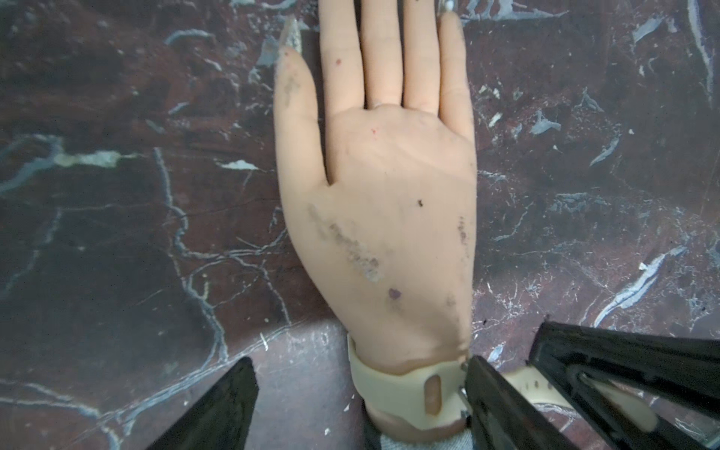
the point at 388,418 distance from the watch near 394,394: 14 millimeters
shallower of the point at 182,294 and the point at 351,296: the point at 351,296
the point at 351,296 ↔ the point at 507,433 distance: 57 millimeters
